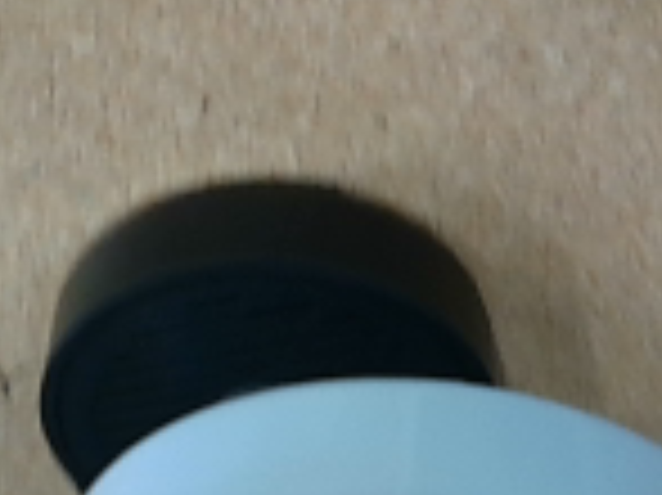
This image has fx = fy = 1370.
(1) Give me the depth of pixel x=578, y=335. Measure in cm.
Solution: 37.3
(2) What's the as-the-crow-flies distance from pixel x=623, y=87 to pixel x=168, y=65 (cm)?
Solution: 10.4
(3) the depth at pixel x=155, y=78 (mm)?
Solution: 319
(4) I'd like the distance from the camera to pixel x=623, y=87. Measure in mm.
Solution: 318
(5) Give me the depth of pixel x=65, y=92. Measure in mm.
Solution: 322
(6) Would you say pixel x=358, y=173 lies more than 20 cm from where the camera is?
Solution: Yes.
